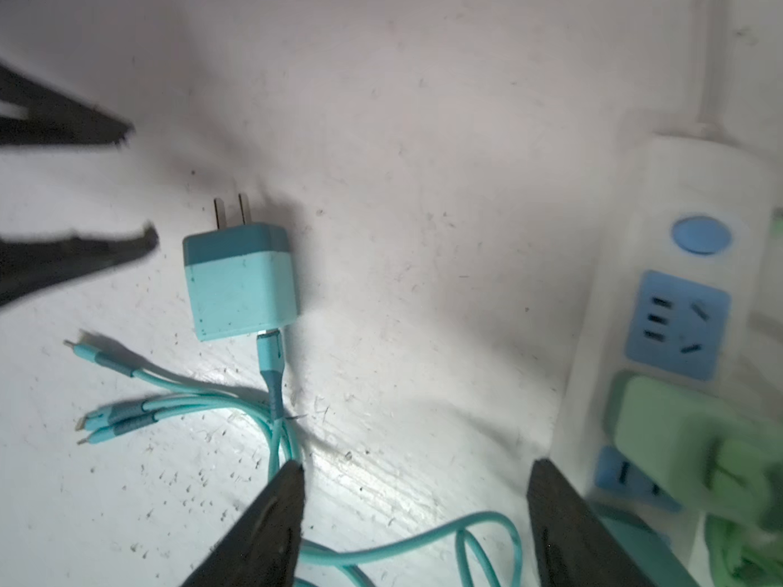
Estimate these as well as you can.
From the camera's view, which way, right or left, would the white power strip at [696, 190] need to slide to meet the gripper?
left

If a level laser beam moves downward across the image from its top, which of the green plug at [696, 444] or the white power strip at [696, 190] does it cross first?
the white power strip

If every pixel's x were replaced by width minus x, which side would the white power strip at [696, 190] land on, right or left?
left

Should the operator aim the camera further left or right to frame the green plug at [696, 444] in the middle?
right

